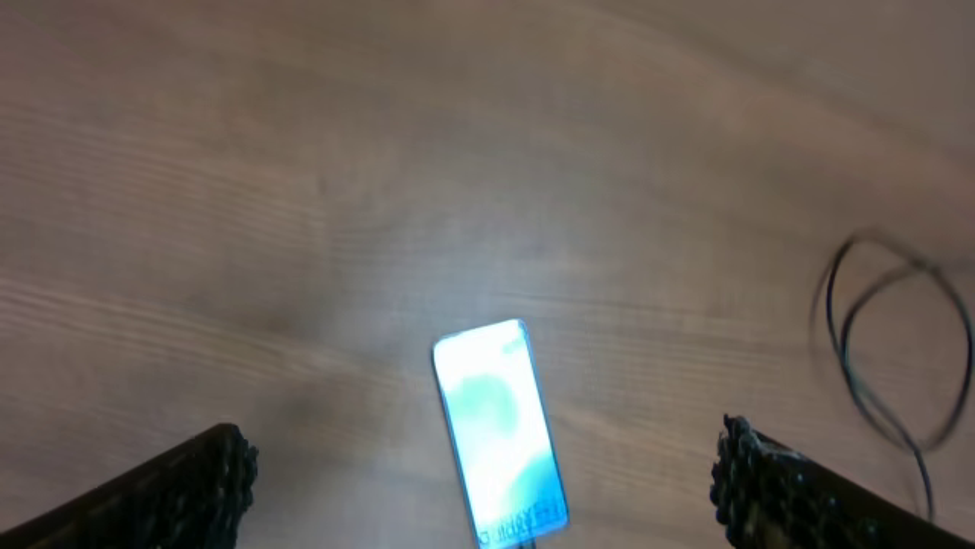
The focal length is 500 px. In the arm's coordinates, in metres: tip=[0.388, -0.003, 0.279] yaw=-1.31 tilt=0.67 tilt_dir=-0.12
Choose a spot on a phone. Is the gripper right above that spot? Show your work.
Phone: at (482, 357)
Where the gripper would land: (380, 378)
Error right in the image ≈ 0.075 m
Error up in the image ≈ 0.015 m
Image right, in the arm's axes = (cos(yaw), sin(yaw)) = (cos(-1.31), sin(-1.31)) = (0.258, -0.966)
Image up, in the arm's axes = (-sin(yaw), cos(yaw)) = (0.966, 0.258)
Move = error right × image right + error up × image up = 0.075 × (0.258, -0.966) + 0.015 × (0.966, 0.258) = (0.034, -0.069) m
Target = tip + move = (0.388, -0.003) + (0.034, -0.069) = (0.422, -0.072) m
Length of the move = √(0.034² + (-0.069)²) = 0.077 m
Lined up (within 0.02 m)? 0.077 ≥ 0.02, so no
